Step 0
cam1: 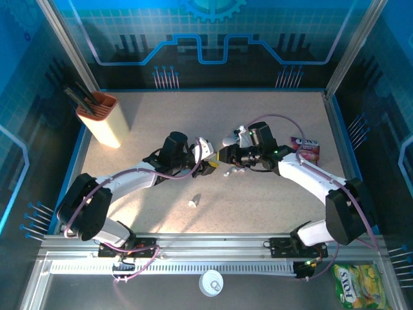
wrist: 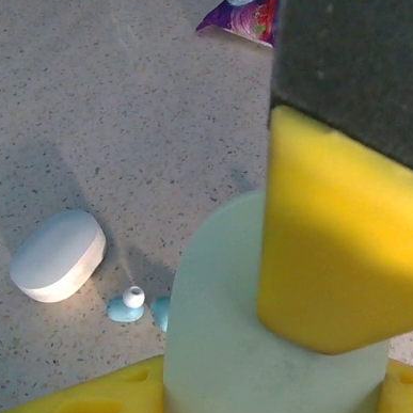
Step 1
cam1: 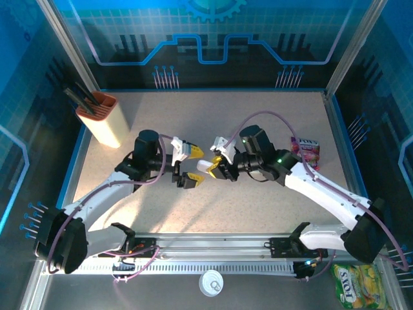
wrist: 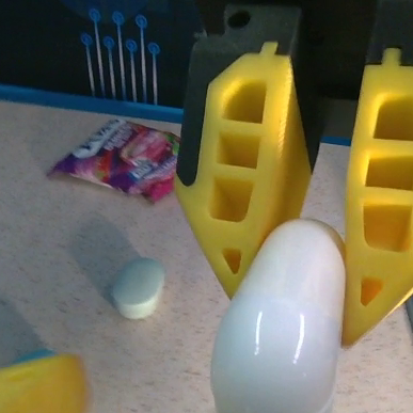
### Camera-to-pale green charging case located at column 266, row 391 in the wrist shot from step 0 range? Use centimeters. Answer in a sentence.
The camera is 7.2cm from the pale green charging case located at column 266, row 391 in the wrist shot from step 0.

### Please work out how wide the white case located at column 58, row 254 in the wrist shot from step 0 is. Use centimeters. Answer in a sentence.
I'd say 5.8cm.

